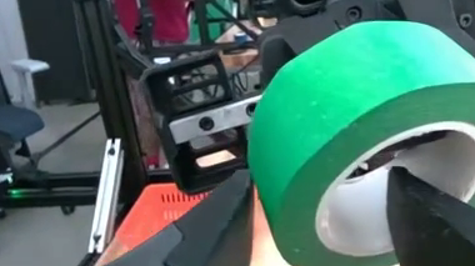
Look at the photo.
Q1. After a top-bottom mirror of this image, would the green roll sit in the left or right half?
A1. Right.

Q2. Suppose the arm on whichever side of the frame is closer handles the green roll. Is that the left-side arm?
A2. No.

